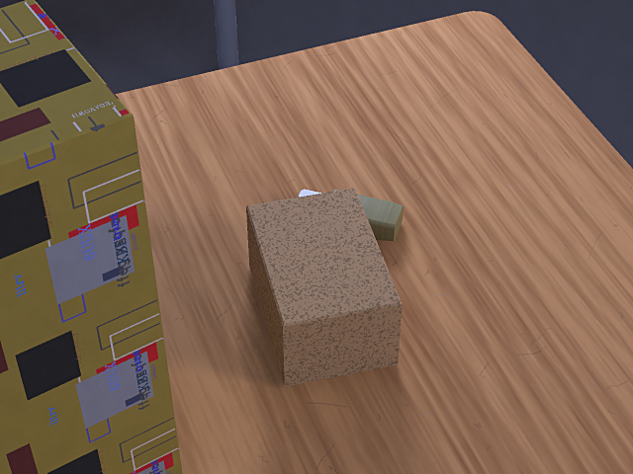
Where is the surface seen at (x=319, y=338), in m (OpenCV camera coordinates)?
(0.001, 0.042, 0.497)

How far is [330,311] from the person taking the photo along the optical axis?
19.34 inches

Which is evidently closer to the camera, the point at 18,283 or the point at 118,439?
the point at 18,283

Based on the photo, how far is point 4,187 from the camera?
32.9cm

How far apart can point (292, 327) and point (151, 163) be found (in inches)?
6.67

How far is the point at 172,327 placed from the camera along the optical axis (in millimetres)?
539

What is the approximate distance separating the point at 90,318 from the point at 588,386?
0.235 meters

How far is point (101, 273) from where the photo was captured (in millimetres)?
371

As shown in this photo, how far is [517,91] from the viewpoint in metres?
0.663

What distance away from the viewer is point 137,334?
0.399m

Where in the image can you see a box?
(322, 286)

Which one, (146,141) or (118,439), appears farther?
(146,141)

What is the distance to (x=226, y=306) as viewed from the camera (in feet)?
1.798

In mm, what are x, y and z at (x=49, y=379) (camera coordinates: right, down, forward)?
(-87, 46, 388)

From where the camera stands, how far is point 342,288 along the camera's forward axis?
50.0 cm

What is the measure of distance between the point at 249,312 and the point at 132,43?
52.21 inches

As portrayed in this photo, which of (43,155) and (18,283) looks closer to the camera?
(43,155)

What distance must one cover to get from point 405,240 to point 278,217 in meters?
0.077
